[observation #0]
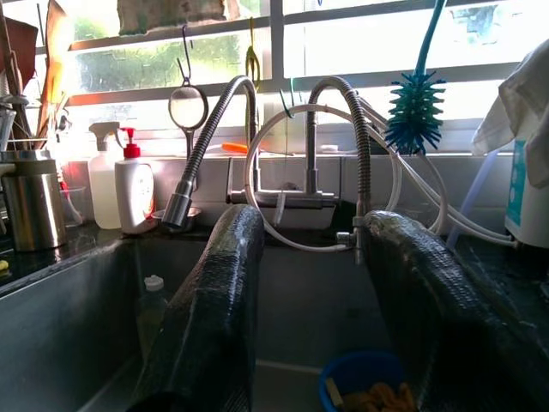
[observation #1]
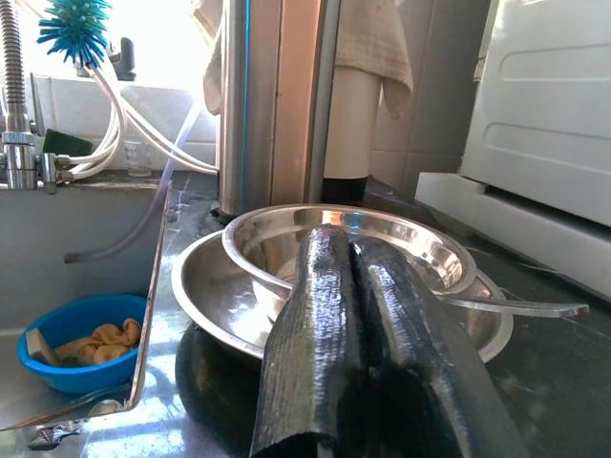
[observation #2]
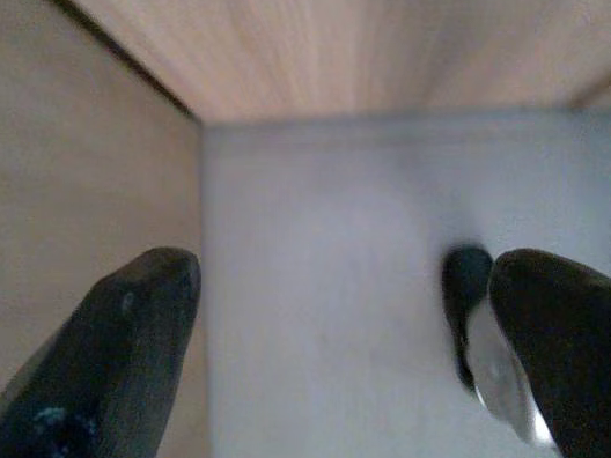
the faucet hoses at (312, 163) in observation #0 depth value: 534 mm
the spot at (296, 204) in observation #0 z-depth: 541 mm
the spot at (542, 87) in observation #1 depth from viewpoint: 420 mm
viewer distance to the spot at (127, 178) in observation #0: 599 mm
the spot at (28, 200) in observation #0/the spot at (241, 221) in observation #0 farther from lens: the spot at (28, 200) in observation #0
